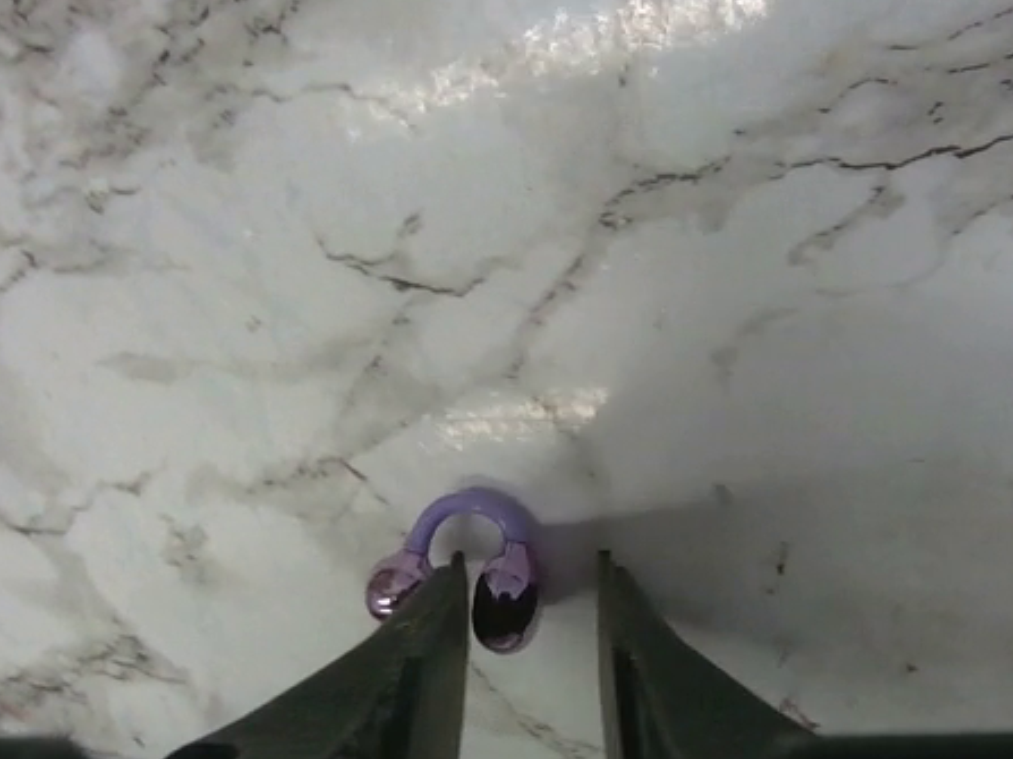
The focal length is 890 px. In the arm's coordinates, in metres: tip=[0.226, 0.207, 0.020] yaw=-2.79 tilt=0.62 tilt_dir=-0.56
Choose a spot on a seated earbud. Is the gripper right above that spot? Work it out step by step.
Seated earbud: at (508, 587)
Where the gripper would land: (541, 580)
Offset right in the image ≈ -0.005 m
Offset up in the image ≈ -0.001 m
Image right, in the arm's axes = (cos(yaw), sin(yaw)) = (cos(-2.79), sin(-2.79)) = (-0.939, -0.344)
Image up, in the arm's axes = (-sin(yaw), cos(yaw)) = (0.344, -0.939)
Move = offset right * image right + offset up * image up = -0.005 * (-0.939, -0.344) + (-0.001) * (0.344, -0.939) = (0.004, 0.003) m
New position = tip + move = (0.226, 0.207) + (0.004, 0.003) = (0.230, 0.210) m
Length of the move = sqrt(0.004^2 + 0.003^2) = 0.005 m
Lined up (within 0.02 m)? 0.005 < 0.02, so yes
